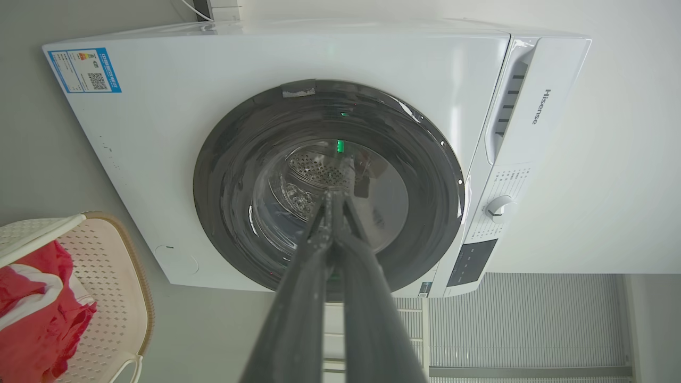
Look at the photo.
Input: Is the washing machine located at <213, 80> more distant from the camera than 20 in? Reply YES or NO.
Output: NO
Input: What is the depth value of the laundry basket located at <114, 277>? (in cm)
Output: 46.6 cm
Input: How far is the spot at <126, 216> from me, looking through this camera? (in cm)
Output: 60.8 cm
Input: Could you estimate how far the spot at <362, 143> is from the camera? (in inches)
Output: 17.4 in
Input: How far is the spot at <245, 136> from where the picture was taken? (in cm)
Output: 42.3 cm
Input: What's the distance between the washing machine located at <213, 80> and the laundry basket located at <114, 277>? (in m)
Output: 0.405 m
